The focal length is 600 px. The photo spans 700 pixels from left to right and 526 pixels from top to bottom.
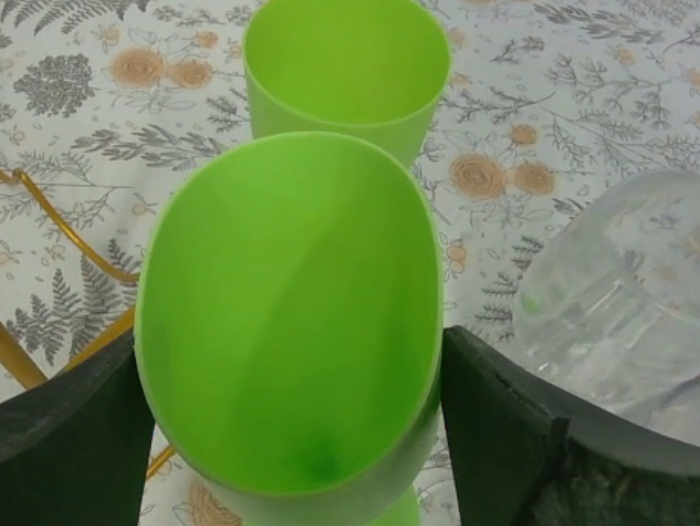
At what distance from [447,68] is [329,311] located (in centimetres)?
11.7

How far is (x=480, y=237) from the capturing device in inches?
15.79

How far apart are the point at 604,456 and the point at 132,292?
323mm

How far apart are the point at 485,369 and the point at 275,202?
0.252 ft

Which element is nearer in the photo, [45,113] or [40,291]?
[40,291]

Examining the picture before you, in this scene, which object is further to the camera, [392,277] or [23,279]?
[23,279]

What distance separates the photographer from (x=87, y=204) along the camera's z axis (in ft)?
1.238

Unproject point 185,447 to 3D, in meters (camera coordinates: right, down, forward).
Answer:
(-0.033, 0.037, 0.118)

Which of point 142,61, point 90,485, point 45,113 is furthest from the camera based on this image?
point 142,61

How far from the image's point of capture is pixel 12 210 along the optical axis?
368 mm

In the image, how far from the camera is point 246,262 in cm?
17.0

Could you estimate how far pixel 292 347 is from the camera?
19.1 centimetres

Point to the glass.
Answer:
[295, 314]

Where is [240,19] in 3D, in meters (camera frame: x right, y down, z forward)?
(-0.088, -0.196, 0.474)

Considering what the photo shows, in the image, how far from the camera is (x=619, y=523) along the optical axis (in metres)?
0.066

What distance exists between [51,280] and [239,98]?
7.31 inches

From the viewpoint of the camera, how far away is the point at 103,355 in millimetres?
118

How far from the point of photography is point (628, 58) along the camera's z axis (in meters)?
0.501
